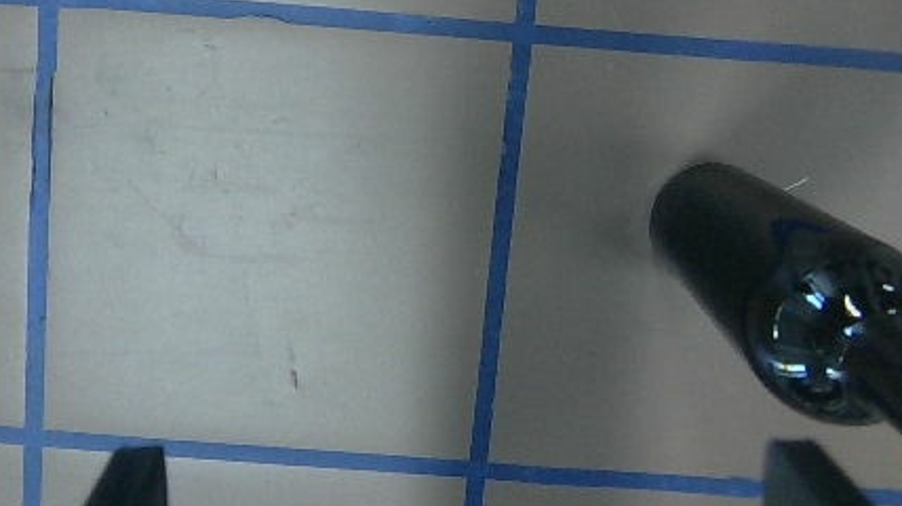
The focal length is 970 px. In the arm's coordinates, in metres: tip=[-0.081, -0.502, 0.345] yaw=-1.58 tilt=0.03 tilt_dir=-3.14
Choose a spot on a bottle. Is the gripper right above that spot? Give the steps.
Bottle: pixel (833, 317)
Spot straight below the gripper: (407, 135)
Offset right in the picture ~ 0.147 m
Offset up in the picture ~ -0.040 m
Picture right, in the arm's axes = (cos(yaw), sin(yaw)) = (cos(-1.58), sin(-1.58)) = (-0.009, -1.000)
Picture up, in the arm's axes = (-sin(yaw), cos(yaw)) = (1.000, -0.009)
Move = offset right * picture right + offset up * picture up = 0.147 * (-0.009, -1.000) + (-0.040) * (1.000, -0.009) = (-0.041, -0.147) m
Goal = tip + move = (-0.081, -0.502) + (-0.041, -0.147) = (-0.122, -0.649) m
Length of the move = sqrt((-0.041)**2 + (-0.147)**2) = 0.153 m
Lined up (within 0.02 m)? 0.153 >= 0.02, so no
